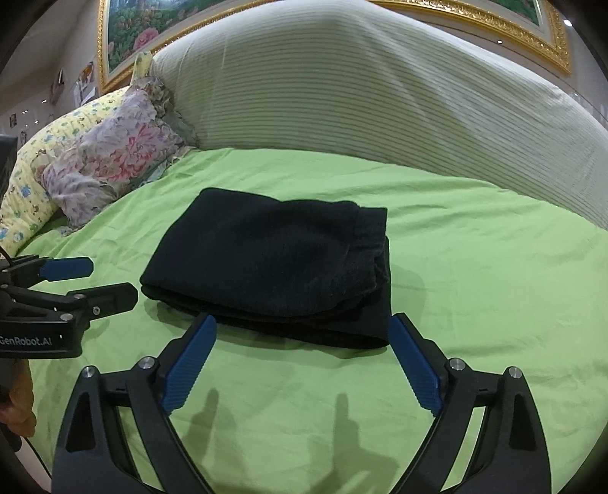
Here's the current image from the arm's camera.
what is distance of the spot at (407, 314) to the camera 207 mm
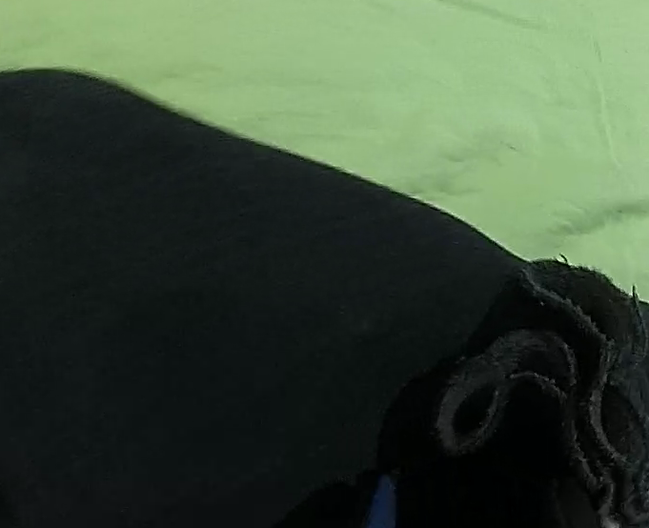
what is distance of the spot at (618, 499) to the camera 91 mm
